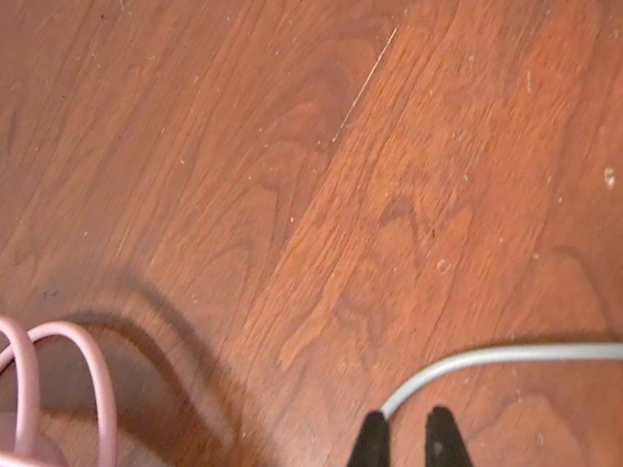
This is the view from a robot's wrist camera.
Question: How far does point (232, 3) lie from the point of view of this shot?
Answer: 26.8 centimeters

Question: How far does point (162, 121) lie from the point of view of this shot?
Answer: 28.0 centimeters

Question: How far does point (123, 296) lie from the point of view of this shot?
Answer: 26.7 centimeters

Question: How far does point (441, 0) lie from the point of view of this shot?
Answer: 19.1 centimeters

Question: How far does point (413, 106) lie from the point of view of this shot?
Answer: 19.1 centimeters

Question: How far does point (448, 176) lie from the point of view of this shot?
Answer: 17.7 centimeters

